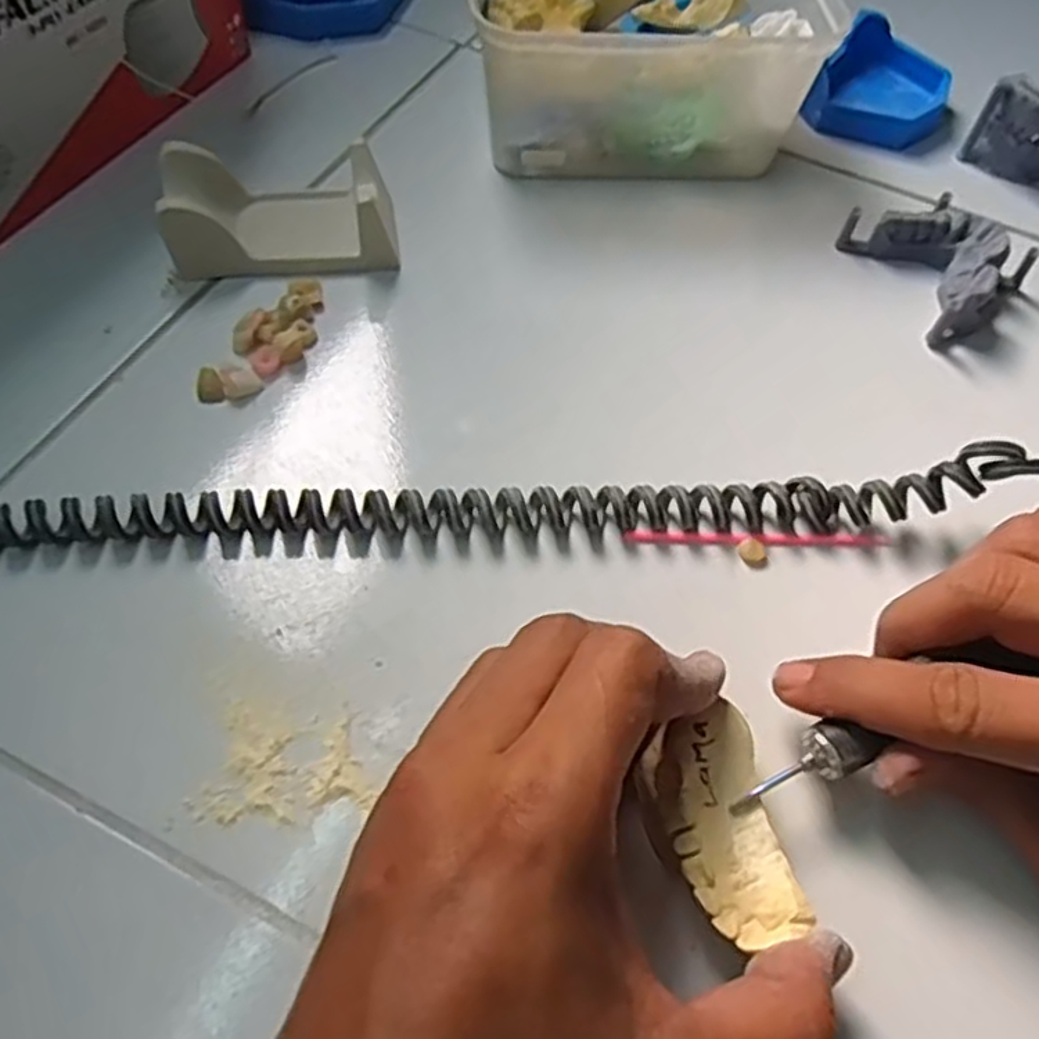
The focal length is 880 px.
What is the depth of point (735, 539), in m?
0.306
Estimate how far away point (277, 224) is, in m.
0.349
